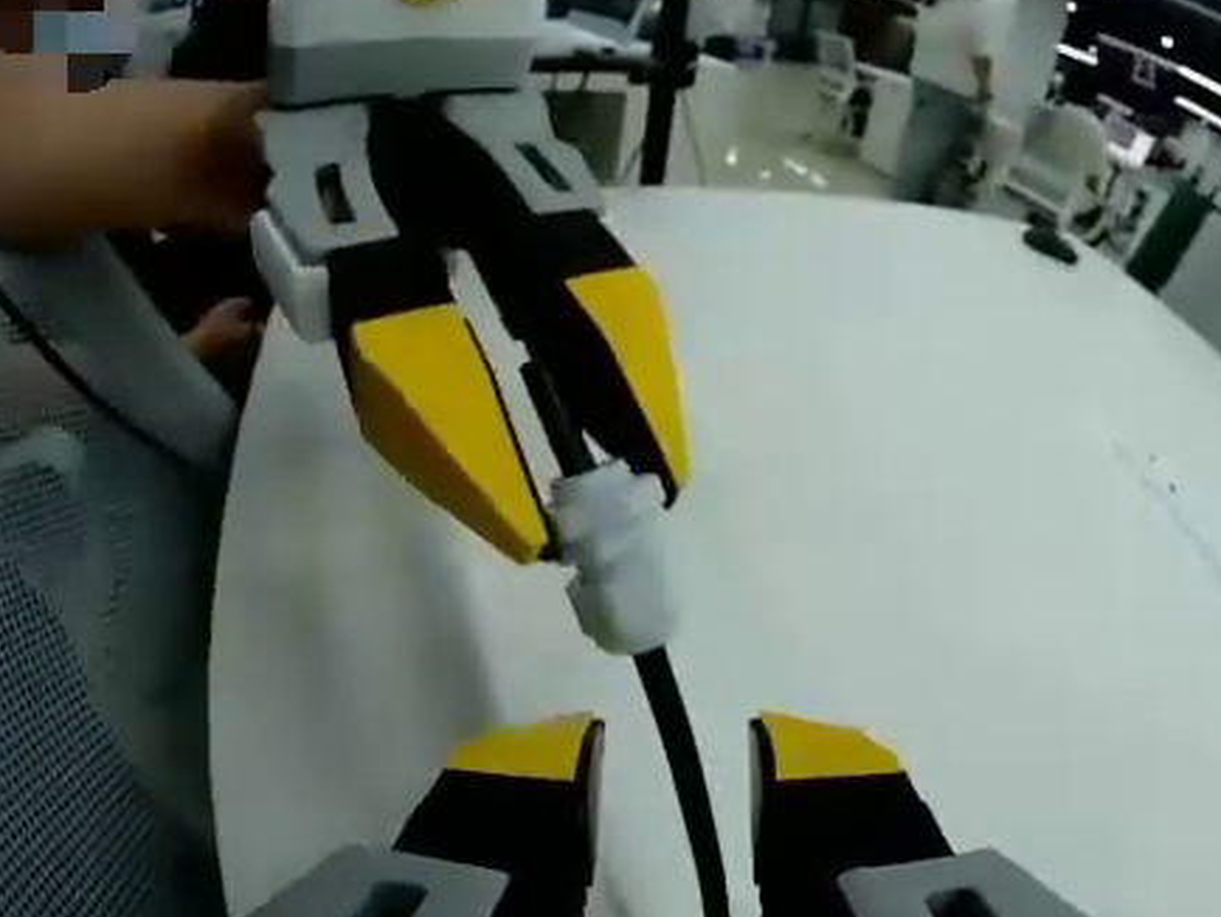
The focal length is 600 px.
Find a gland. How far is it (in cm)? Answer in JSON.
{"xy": [609, 549], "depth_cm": 9.3}
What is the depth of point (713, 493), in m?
0.285
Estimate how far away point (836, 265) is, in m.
0.528
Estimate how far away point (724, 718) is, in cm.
19.9
